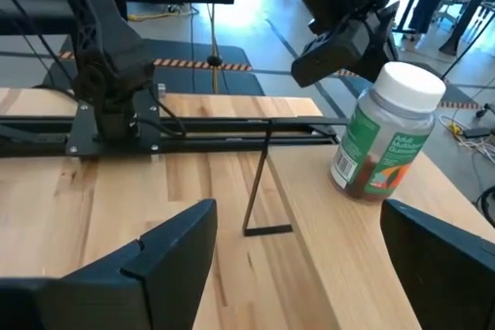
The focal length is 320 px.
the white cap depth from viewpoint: 22.5cm.
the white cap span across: 4.8cm.
